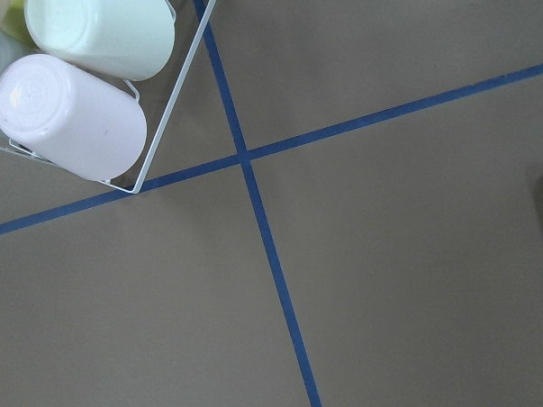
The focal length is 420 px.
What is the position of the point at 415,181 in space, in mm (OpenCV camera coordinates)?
(140, -21, 409)

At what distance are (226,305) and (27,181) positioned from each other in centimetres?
23.6

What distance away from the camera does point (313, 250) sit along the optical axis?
0.41m

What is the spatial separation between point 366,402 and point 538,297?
19.2 centimetres

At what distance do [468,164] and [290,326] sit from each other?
0.23m

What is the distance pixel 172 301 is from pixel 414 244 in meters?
0.24

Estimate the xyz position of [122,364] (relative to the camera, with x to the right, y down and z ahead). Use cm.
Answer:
(-14.5, 15.7, 40.4)

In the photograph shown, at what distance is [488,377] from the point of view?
0.40 metres

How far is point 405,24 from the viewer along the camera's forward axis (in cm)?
41.9

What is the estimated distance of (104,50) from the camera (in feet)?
0.92

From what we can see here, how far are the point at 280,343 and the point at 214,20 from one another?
0.33 meters

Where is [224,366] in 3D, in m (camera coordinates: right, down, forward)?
(-0.045, 0.157, 0.402)

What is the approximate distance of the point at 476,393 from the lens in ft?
1.29

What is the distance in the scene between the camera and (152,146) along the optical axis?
41.1 centimetres

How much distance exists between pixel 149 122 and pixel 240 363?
0.25m

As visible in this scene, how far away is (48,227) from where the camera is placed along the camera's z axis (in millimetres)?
415

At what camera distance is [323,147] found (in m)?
0.41

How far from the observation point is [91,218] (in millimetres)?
414
